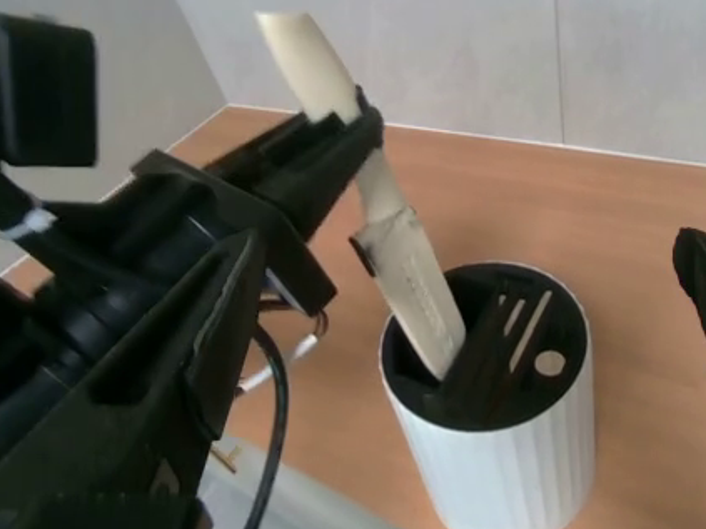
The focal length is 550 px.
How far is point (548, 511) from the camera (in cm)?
41.0
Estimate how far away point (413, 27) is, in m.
0.833
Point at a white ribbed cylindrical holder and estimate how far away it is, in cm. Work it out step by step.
Position in the image: (508, 476)
Opposite edges: (418, 462), (594, 409)
Size in the image = √((594 - 418)² + (462 - 409)²) = 184 px
Actual size ≈ 13.5 cm
Depth = focal length × actual size / size in the image = 550 × 13.5 / 184 = 40.4 cm
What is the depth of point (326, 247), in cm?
81.3
